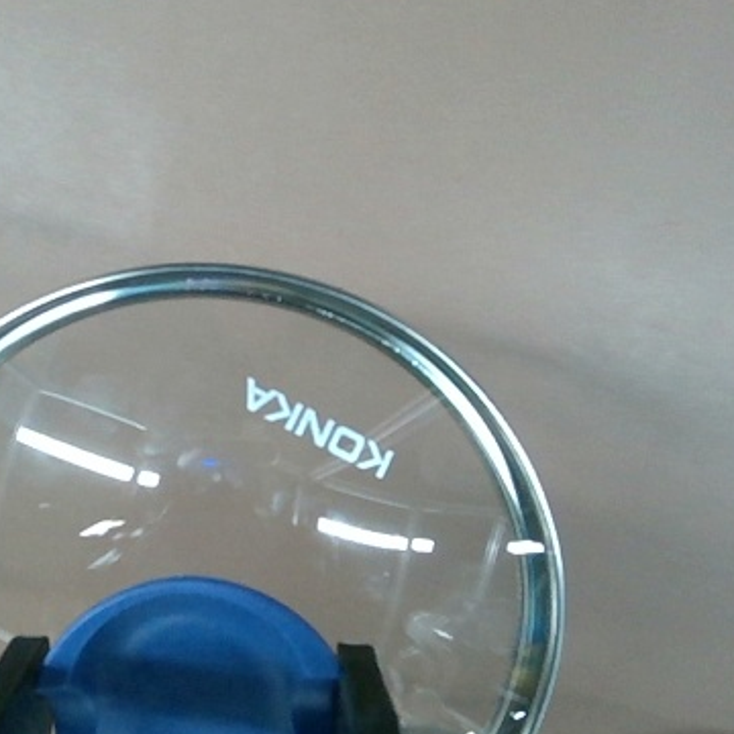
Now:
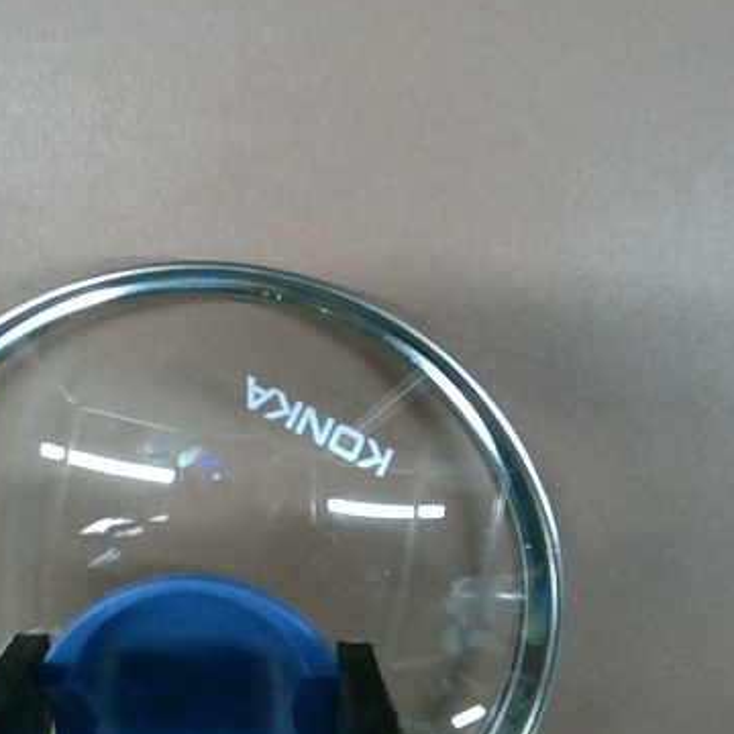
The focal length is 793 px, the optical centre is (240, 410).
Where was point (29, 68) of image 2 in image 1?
out of view
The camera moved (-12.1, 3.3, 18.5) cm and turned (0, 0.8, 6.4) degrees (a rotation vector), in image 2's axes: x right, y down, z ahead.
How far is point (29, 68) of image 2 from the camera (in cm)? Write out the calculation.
Match in image 1: out of view, so can't triangulate
Depth ≈ 18.3 cm
